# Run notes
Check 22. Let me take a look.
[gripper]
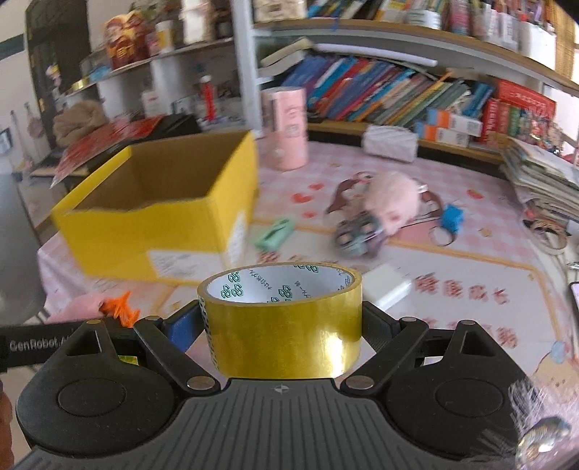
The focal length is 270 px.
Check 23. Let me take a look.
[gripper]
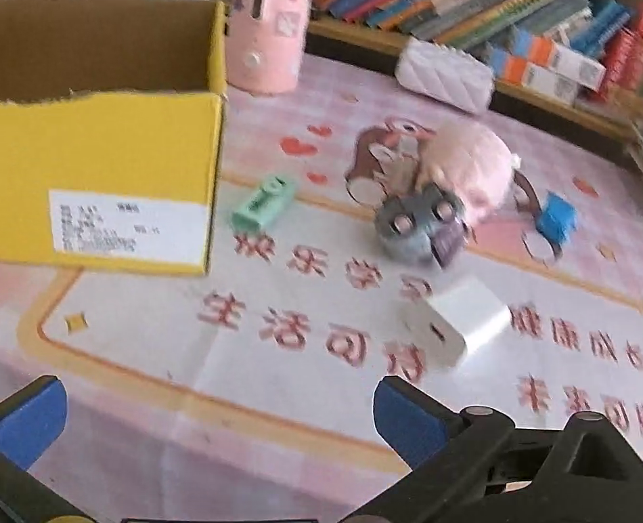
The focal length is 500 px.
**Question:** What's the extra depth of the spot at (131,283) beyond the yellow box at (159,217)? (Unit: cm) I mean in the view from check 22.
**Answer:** Around 6.8 centimeters, I think.

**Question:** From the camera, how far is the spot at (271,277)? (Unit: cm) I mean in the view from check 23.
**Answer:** Depth: 31.1 centimeters.

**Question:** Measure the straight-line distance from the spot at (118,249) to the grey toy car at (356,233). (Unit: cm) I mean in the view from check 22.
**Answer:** They're about 28.1 centimeters apart.

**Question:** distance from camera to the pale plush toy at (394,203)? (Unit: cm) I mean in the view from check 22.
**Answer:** Looks like 31.6 centimeters.

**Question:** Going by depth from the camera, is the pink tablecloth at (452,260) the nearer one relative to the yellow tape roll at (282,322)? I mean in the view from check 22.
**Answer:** No

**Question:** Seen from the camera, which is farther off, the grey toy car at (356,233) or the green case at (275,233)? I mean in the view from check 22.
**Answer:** The green case.

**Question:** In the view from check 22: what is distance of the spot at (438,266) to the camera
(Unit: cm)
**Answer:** It's roughly 30.2 centimeters from the lens.

